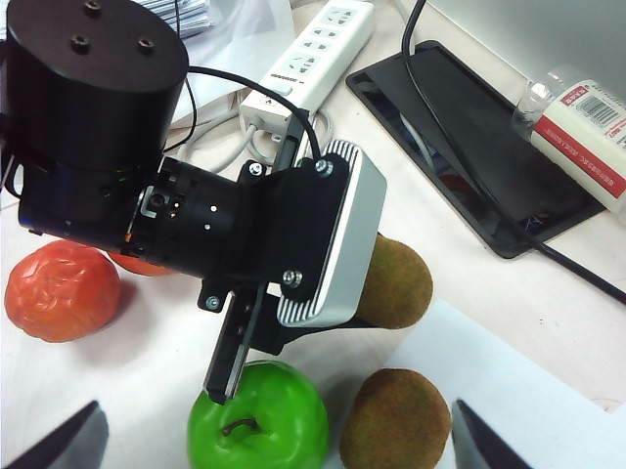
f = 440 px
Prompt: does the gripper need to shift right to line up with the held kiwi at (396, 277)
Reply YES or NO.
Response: YES

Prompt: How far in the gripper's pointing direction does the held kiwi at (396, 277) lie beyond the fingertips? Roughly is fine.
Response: 13 cm

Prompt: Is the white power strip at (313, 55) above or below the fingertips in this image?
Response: above

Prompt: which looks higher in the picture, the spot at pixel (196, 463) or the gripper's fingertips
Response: the gripper's fingertips

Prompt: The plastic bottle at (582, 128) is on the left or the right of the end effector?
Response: right

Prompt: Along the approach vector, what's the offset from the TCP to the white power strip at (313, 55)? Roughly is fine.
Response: 42 cm

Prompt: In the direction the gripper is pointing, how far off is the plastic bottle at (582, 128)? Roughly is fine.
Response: 26 cm

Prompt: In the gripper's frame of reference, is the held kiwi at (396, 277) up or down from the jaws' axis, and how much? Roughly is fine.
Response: down 7 cm

